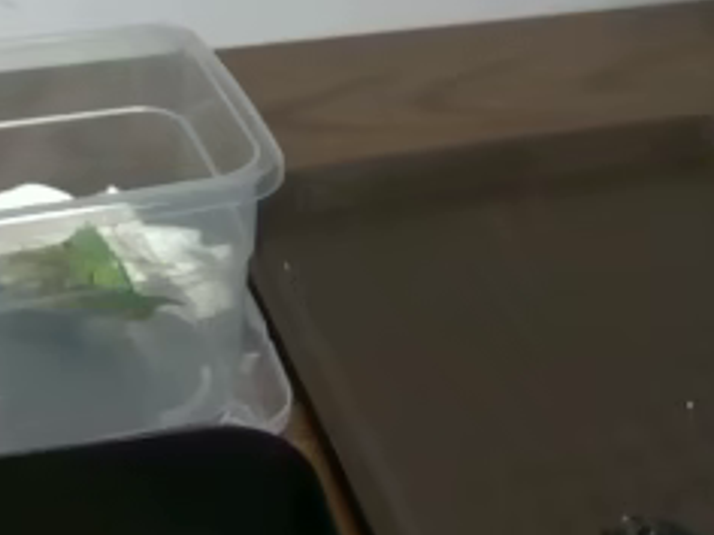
The surface at (658, 182) has a depth from the camera of 49.0 centimeters.
The surface at (679, 276) has a depth from the camera of 42.8 centimeters.
The surface at (412, 43) has a depth from the camera of 62.2 centimeters.
